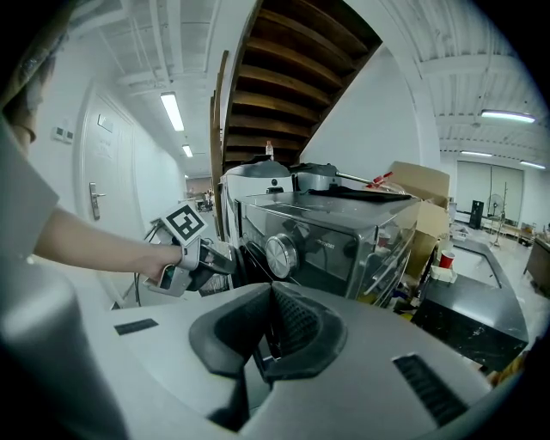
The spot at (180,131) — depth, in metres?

about 2.511 metres

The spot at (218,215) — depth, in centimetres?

about 180.9 centimetres

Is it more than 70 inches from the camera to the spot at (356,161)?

nope

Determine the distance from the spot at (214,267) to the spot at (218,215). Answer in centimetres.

about 172.4 centimetres

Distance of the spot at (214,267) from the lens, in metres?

about 0.231 metres

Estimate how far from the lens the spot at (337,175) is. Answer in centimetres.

about 87.1 centimetres

